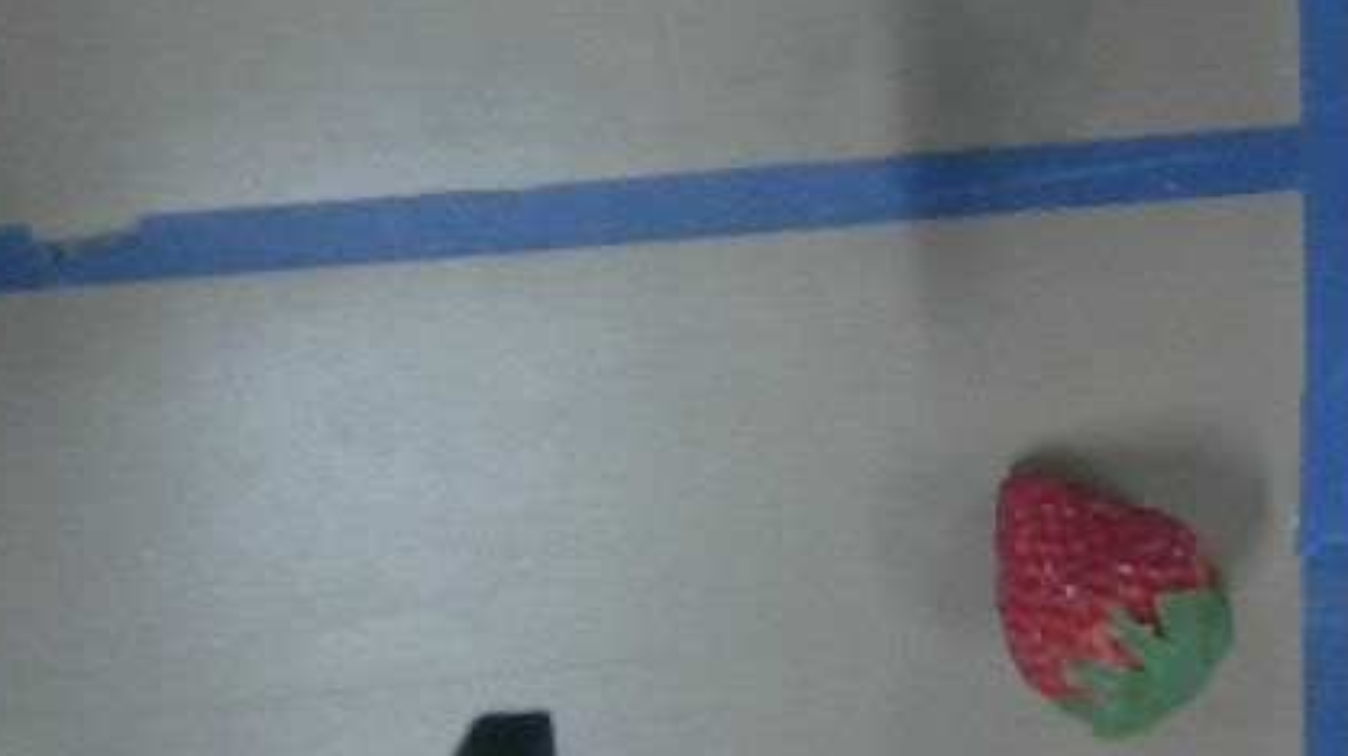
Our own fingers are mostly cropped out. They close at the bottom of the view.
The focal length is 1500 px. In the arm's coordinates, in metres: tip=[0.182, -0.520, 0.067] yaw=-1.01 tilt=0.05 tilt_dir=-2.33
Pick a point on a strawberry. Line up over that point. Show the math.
Strawberry: at (1113, 596)
Where the gripper would land: (967, 503)
Gap right in the image ≈ 0.019 m
Gap up in the image ≈ -0.004 m
Image right, in the arm's axes = (cos(yaw), sin(yaw)) = (cos(-1.01), sin(-1.01)) = (0.532, -0.847)
Image up, in the arm's axes = (-sin(yaw), cos(yaw)) = (0.847, 0.532)
Move = gap right * image right + gap up * image up = 0.019 * (0.532, -0.847) + (-0.004) * (0.847, 0.532) = (0.007, -0.018) m
Goal = tip + move = (0.182, -0.520) + (0.007, -0.018) = (0.189, -0.538) m
Length of the move = sqrt(0.007^2 + (-0.018)^2) = 0.019 m
Lined up before the move (within 0.02 m)? 0.019 < 0.02, so yes
